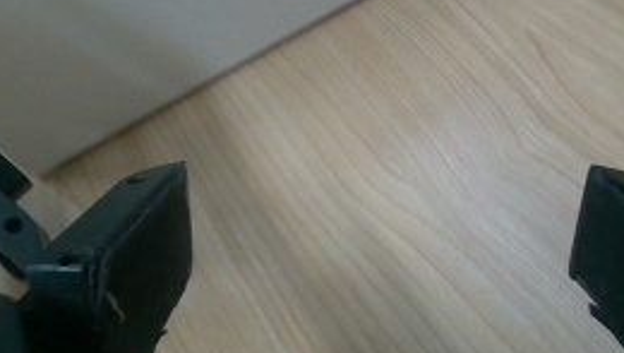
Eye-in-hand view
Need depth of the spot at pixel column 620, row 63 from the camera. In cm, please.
From where the picture was taken, the spot at pixel column 620, row 63 is about 22.5 centimetres away.
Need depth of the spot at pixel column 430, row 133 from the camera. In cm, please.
From where the picture was taken, the spot at pixel column 430, row 133 is about 22.5 centimetres away.
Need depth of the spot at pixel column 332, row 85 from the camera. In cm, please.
From where the picture was taken, the spot at pixel column 332, row 85 is about 25.0 centimetres away.
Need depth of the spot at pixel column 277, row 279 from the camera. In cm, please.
From where the picture was taken, the spot at pixel column 277, row 279 is about 20.4 centimetres away.
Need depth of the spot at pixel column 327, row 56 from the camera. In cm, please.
From where the picture was taken, the spot at pixel column 327, row 56 is about 26.0 centimetres away.
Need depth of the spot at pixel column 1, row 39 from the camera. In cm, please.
From where the picture was taken, the spot at pixel column 1, row 39 is about 20.2 centimetres away.
